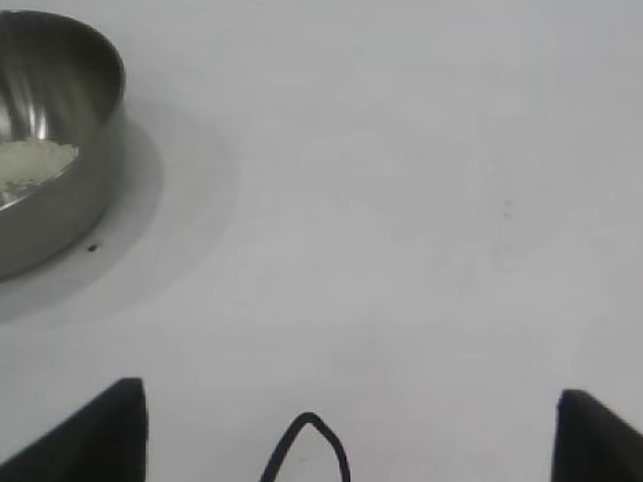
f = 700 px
How far off is the spot at (459, 423) from whoever took this picture in inches? Answer: roughly 13.2 in
Which is the far one, the spot at (605, 301) or the spot at (274, 157)? Answer: the spot at (274, 157)
distance camera the spot at (379, 283)
Measure in inches. Answer: roughly 15.7 in
The spot at (539, 192) is how far from the camera in inches? Answer: roughly 17.1 in
Compute the norm of the vector from the spot at (539, 192) to the spot at (605, 301). Measure in inches. Answer: roughly 3.5 in
Depth reading at the spot at (572, 116) in inches? Answer: roughly 18.9 in
i need the depth for the spot at (463, 110)
Measure in inches. Answer: roughly 19.5 in
